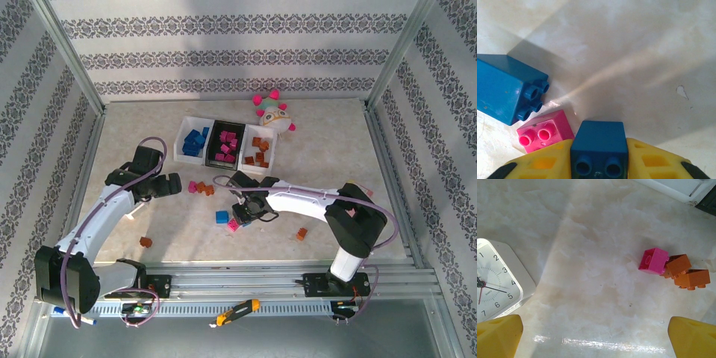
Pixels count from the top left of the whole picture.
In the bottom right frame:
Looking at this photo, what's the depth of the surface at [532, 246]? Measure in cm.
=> 20.3 centimeters
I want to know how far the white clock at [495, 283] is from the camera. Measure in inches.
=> 6.7 inches
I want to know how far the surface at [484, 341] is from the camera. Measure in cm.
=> 6.4 centimeters
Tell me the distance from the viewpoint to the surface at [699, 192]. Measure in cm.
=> 18.3 centimeters
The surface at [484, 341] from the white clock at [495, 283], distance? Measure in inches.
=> 5.0 inches
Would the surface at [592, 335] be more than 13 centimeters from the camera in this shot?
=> yes
